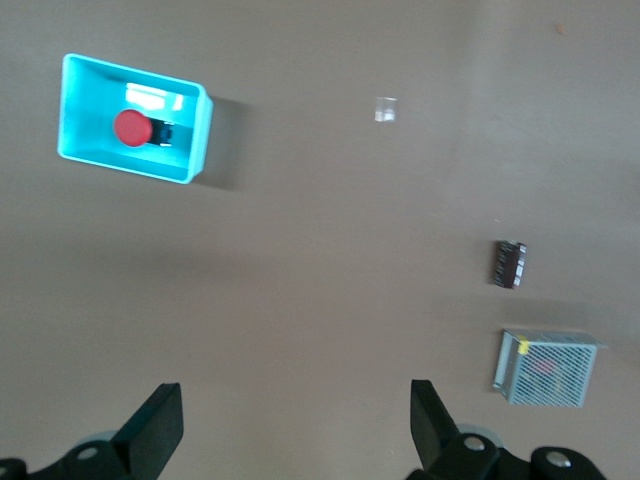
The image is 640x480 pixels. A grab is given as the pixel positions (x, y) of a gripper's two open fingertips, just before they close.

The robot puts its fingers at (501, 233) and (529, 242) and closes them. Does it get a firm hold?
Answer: No

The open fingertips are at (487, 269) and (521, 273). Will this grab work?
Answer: Yes

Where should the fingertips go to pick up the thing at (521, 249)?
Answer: [[492, 289], [523, 237]]

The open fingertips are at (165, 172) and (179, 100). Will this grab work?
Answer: No

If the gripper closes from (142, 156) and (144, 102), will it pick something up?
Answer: Yes

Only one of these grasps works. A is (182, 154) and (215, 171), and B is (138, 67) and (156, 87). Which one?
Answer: A

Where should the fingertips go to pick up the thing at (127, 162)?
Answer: [[145, 90], [148, 64]]

